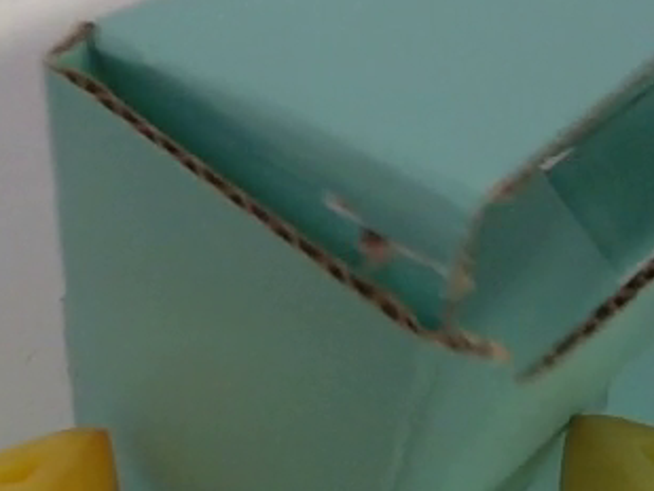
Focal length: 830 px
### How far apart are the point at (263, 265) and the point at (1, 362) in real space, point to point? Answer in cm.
Best guess: 11.4cm.

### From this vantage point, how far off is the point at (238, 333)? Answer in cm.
The point at (238, 333) sits about 7.2cm away.

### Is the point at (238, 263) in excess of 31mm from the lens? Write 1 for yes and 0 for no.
1

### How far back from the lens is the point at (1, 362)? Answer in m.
0.162m from the camera.

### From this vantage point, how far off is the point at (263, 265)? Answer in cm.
Approximately 6.5cm.

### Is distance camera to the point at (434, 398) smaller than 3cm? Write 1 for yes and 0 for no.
0

